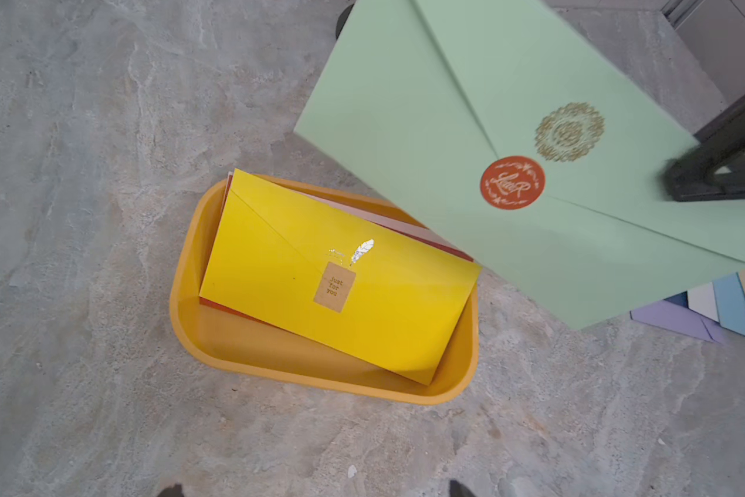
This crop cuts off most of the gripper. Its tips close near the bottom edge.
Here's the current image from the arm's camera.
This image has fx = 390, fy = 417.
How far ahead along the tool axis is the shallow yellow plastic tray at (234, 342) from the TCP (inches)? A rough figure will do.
Approx. 9 inches.

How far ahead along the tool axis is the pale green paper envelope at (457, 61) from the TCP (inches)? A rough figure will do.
Approx. 6 inches.

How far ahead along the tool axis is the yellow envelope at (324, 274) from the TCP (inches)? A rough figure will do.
Approx. 9 inches.

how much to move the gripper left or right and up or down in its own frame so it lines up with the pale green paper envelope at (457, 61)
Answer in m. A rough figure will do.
The alignment correction needed for the pale green paper envelope at (457, 61) in the gripper's frame is 0.06 meters right and 0.09 meters up.

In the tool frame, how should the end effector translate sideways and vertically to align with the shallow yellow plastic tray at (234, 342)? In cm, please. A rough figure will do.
To line the gripper up with the shallow yellow plastic tray at (234, 342) in its own frame, it should move 7 centimeters left and 12 centimeters down.

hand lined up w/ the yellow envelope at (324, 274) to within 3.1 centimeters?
Nope.

